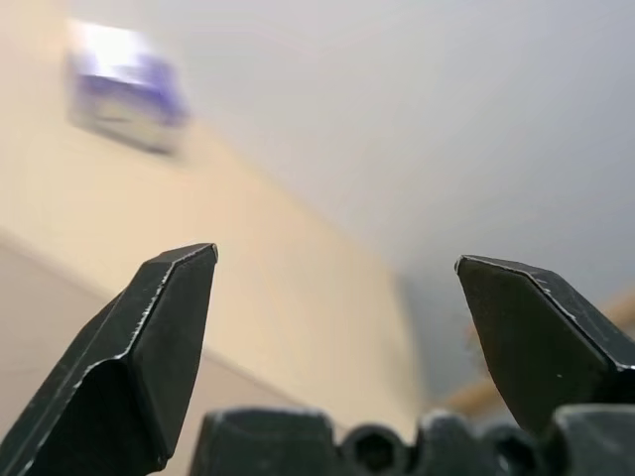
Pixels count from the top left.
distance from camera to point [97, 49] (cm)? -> Maybe 41.9 centimeters.
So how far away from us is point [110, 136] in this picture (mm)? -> The depth is 428 millimeters.
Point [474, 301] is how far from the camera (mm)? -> It's 96 millimeters away.
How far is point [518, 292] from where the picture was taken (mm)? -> It's roughly 78 millimeters from the lens.
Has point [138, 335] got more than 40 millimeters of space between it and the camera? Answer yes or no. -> Yes
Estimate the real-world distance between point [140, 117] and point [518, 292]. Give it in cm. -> 44.4 centimeters or so.
